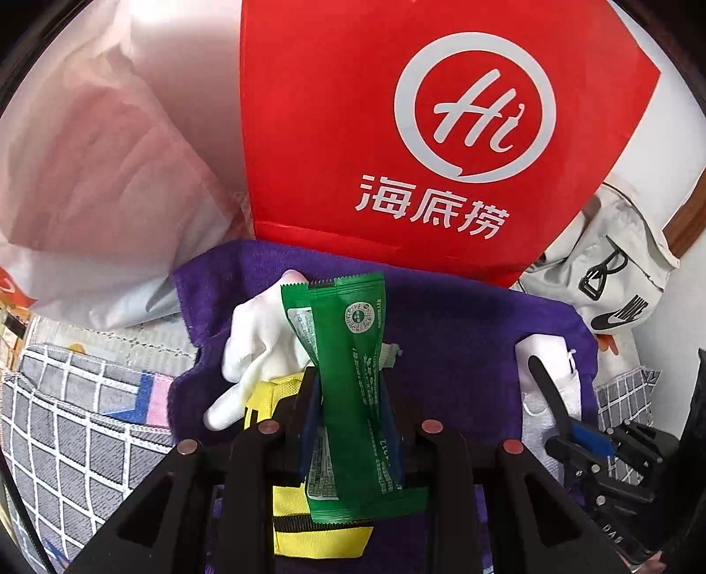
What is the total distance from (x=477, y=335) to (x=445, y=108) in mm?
175

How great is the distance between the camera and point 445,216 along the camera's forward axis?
0.152 m

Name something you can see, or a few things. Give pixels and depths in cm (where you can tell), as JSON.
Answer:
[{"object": "purple towel", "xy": [463, 336], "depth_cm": 20.7}, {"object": "grey checked cover", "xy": [80, 424]}, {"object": "white glove", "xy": [260, 345], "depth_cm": 12.8}, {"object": "white plastic bag", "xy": [102, 177]}, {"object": "red paper bag", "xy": [419, 133], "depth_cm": 10.7}, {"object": "yellow pouch", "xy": [305, 526], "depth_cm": 10.4}]

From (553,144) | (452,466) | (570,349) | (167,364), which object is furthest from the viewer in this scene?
(570,349)

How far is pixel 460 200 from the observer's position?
140mm

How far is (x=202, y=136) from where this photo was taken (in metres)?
0.180

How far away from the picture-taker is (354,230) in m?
0.168

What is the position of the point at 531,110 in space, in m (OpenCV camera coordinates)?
(0.088, -0.095, 0.082)

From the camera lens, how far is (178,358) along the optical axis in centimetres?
16.2

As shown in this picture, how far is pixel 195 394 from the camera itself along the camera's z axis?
0.119 m

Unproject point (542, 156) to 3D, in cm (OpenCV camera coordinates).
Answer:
(10.7, -8.3, 10.4)

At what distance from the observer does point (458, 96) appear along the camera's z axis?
0.086 m

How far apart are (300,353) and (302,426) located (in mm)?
58

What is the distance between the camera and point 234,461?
0.061 meters

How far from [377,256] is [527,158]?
0.393ft

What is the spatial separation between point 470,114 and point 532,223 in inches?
3.73

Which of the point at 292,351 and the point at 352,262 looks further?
the point at 352,262

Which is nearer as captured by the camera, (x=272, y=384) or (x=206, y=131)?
(x=272, y=384)
